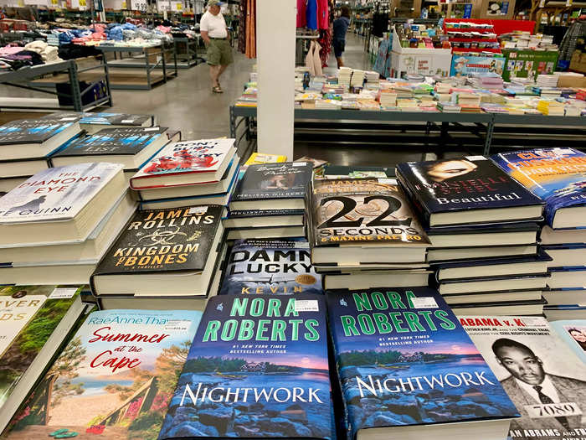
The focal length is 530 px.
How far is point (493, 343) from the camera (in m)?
0.647
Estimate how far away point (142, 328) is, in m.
0.635
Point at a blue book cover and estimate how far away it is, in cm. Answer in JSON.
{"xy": [408, 361], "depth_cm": 57.4}
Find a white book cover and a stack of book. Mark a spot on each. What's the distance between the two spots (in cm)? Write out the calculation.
White book cover: pixel (188, 157), depth ≈ 85.2 cm
Stack of book: pixel (479, 233), depth ≈ 67.6 cm
Gap across the image ≈ 42.4 cm
Depth gap = 85.2 − 67.6 = 17.6 cm
Distance = √(gap across the image² + depth gap²) = √(42.4² + 17.6²) = 45.9 cm
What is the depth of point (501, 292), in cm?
71.4
